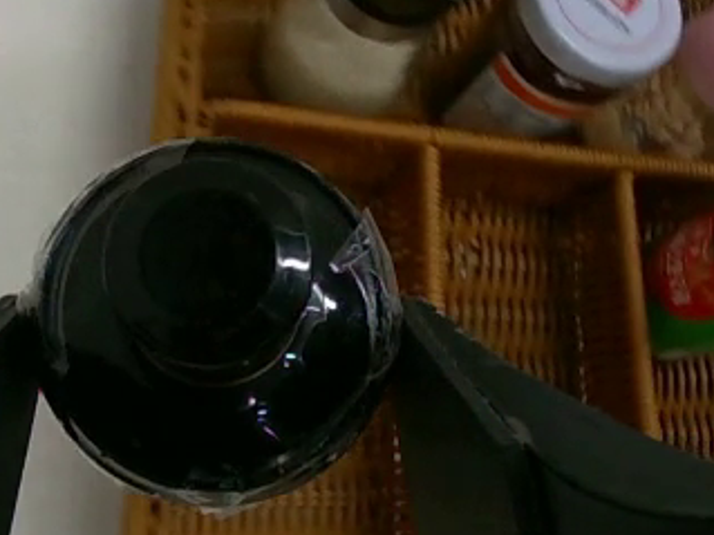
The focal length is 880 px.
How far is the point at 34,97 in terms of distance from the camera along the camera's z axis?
35.4 cm

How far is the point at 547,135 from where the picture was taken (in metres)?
0.37

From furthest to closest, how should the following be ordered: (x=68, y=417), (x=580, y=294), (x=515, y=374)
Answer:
1. (x=580, y=294)
2. (x=68, y=417)
3. (x=515, y=374)

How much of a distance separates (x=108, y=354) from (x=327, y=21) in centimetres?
22.3

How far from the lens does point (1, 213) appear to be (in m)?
0.34

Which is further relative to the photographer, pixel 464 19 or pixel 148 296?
pixel 464 19

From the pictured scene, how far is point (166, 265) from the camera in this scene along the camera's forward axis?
122 millimetres

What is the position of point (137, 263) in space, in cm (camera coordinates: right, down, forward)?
(-3.1, -0.1, 12.3)

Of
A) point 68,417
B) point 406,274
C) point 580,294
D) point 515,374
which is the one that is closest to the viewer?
point 515,374

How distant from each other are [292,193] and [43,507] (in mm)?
238

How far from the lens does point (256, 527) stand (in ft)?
1.10

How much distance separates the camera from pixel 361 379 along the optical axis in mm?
132

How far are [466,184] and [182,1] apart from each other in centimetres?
14.2

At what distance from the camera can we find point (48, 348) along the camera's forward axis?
0.420 feet

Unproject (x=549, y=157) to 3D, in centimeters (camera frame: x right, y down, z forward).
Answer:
(7.5, -4.4, 35.5)

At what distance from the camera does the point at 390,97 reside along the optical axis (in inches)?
14.06

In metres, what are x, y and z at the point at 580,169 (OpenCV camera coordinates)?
(0.089, -0.040, 0.365)

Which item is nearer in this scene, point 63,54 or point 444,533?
point 444,533

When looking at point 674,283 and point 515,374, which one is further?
point 674,283

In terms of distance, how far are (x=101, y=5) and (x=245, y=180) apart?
286 mm

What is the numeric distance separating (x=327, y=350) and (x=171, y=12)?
227 millimetres

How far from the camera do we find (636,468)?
0.255 feet

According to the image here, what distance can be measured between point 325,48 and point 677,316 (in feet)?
0.56
